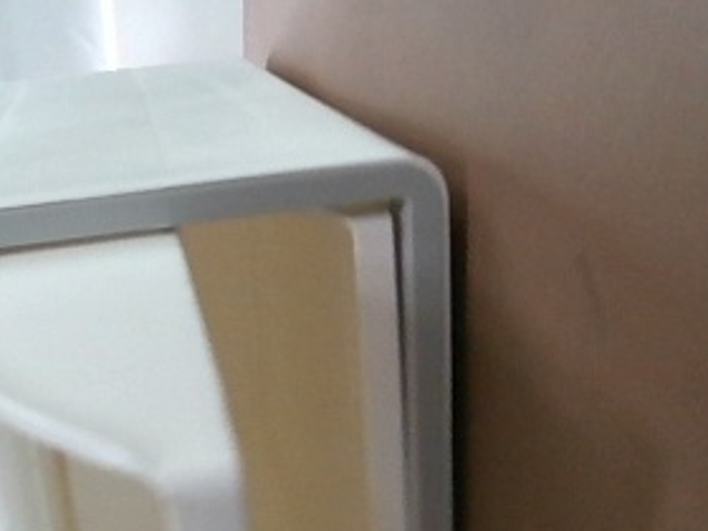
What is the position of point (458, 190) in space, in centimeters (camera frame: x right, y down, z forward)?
(3.1, -2.3, 30.2)

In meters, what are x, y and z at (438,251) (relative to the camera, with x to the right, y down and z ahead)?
(0.024, -0.004, 0.300)

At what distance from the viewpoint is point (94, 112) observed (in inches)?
16.62

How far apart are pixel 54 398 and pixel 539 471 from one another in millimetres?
127

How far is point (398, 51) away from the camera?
0.349 meters

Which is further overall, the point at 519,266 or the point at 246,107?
the point at 246,107

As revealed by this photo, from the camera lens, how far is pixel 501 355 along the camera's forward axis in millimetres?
282

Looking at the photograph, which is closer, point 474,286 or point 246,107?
point 474,286

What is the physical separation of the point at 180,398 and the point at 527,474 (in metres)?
0.106

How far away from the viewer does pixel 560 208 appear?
235 mm

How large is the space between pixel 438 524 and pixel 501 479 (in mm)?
49

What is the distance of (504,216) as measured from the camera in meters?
0.268

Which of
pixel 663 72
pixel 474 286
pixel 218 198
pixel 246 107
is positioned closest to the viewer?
pixel 663 72

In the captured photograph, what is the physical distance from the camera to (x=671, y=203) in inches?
7.43

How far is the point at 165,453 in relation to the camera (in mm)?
202

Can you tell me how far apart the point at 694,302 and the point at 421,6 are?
6.51 inches

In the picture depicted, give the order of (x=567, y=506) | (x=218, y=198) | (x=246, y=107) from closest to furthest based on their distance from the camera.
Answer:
1. (x=567, y=506)
2. (x=218, y=198)
3. (x=246, y=107)

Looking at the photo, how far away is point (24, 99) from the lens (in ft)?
1.569

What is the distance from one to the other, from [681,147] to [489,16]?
0.093 meters

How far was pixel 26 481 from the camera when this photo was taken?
1.013 feet

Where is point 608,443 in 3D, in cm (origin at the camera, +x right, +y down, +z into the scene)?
(5.5, 3.9, 22.5)

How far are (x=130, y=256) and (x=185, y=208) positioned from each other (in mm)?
21

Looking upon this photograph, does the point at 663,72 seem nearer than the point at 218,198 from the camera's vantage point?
Yes
